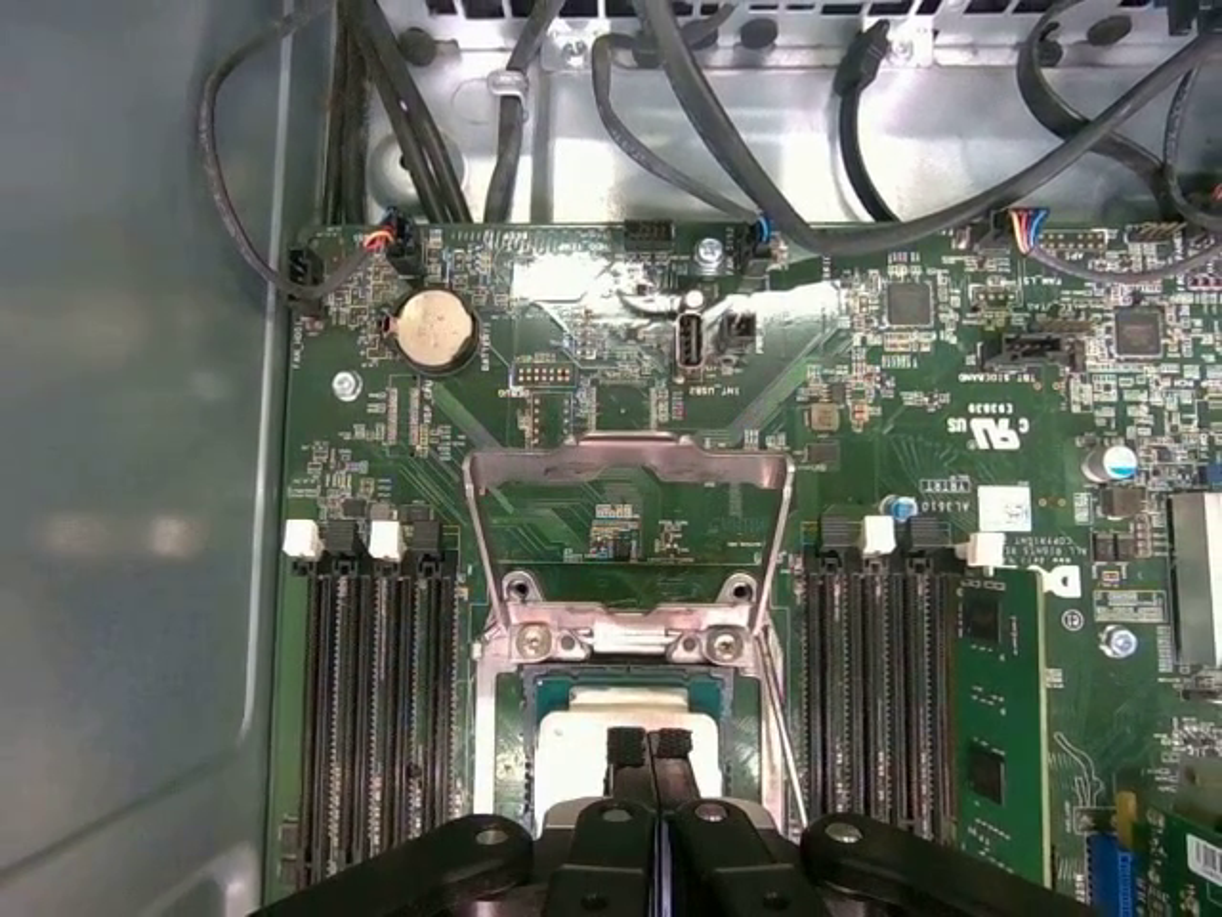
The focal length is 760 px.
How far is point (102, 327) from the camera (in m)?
0.133
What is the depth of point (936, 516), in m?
0.190
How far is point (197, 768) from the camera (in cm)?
16.3
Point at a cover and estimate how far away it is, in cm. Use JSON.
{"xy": [632, 463], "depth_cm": 19.1}
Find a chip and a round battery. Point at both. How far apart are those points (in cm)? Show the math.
Chip: at (573, 725), depth ≈ 18.0 cm
Round battery: at (434, 331), depth ≈ 19.2 cm
Gap in the image plane ≈ 10.2 cm
Depth gap = 19.2 − 18.0 = 1.2 cm
Straight-line distance = √(gap in the image plane² + depth gap²) = √(10.2² + 1.2²) = 10.3 cm
